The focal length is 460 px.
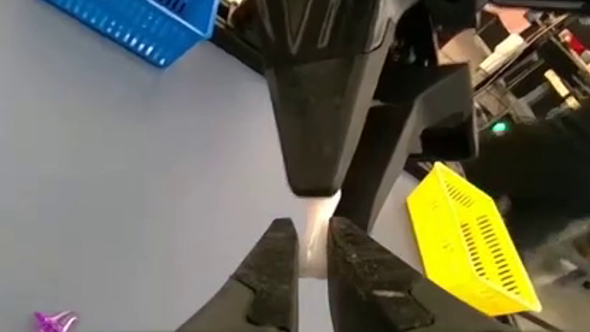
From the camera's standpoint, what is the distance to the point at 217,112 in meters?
0.414

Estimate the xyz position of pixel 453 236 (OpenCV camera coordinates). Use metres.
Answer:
(0.157, 0.070, 0.470)

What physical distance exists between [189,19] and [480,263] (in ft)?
1.366

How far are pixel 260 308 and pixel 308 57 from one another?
0.242ft

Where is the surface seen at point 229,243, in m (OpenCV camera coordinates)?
(-0.047, 0.055, 0.327)

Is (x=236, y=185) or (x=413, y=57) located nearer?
(x=413, y=57)

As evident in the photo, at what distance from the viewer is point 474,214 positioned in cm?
58.5

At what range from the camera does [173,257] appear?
287 millimetres

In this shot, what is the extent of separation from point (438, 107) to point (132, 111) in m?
0.248

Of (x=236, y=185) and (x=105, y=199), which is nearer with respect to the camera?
(x=105, y=199)

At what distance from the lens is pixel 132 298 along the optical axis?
0.824 ft

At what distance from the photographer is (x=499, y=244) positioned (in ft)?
1.781

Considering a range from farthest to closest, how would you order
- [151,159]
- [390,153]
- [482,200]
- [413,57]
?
[482,200] → [151,159] → [413,57] → [390,153]

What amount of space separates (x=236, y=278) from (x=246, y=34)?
45.1 cm

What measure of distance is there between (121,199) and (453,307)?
25.8 centimetres

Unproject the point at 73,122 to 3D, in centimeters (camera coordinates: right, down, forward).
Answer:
(-14.7, -2.9, 29.7)

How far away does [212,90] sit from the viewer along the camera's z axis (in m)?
0.432

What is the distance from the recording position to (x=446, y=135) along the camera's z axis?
21.7 centimetres

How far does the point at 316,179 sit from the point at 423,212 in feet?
1.428

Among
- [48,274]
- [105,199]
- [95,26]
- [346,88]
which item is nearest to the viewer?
[346,88]

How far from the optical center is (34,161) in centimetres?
26.0

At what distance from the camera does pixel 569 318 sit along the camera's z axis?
3126 millimetres

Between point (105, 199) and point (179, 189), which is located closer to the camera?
point (105, 199)
